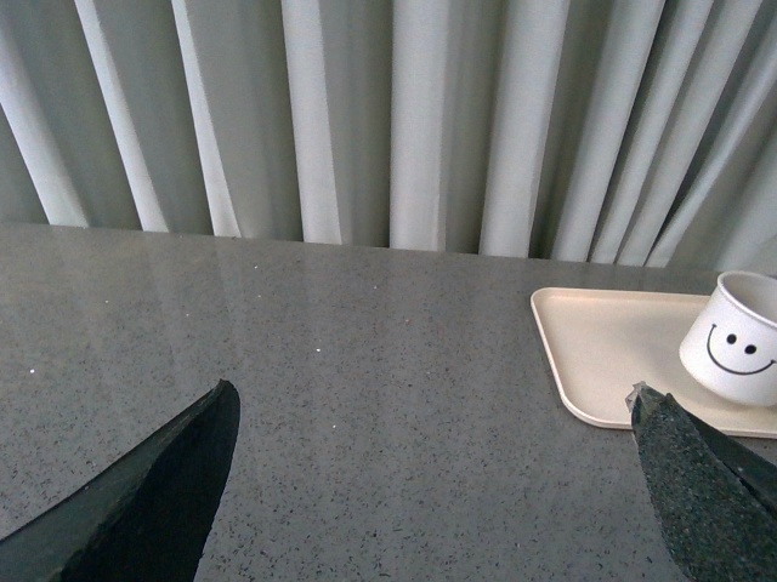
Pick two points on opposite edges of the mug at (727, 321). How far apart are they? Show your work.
Actual span: about 11.2 cm
Edge pixels: (727, 272), (727, 399)
Span in the image = 399 - 272 = 127 px
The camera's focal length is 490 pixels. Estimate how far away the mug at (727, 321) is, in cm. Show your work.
Depth = focal length * actual span / span in the image = 490 * 11.2 / 127 = 43.2 cm
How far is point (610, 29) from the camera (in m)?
0.53
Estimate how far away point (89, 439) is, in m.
0.39
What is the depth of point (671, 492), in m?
0.09
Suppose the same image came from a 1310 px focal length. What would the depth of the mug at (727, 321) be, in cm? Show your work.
Depth = focal length * actual span / span in the image = 1310 * 11.2 / 127 = 115.5 cm
